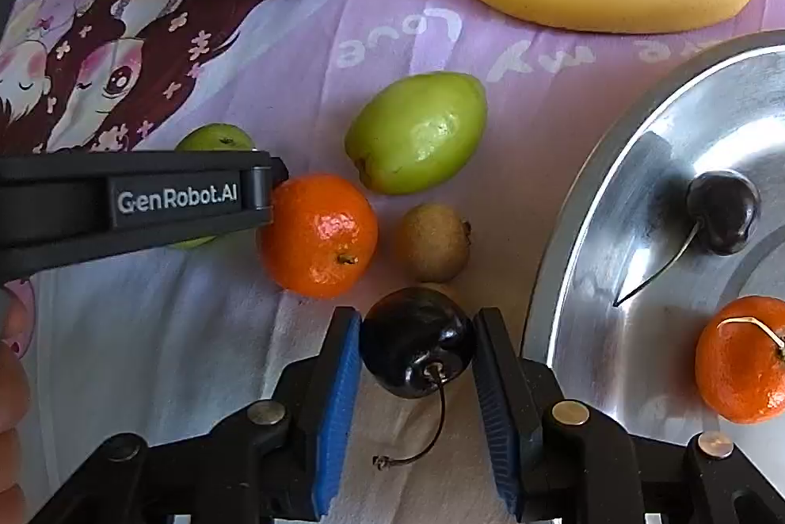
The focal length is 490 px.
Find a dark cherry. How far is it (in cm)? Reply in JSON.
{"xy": [417, 329], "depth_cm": 10.8}
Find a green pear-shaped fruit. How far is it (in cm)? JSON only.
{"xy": [422, 129], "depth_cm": 14.8}
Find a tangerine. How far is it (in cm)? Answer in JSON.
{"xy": [316, 247], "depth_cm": 14.2}
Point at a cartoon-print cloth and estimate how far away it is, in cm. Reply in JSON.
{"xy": [135, 43], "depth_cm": 24.5}
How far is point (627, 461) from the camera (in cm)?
6.1
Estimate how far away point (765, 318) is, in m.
0.103
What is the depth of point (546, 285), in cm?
11.8
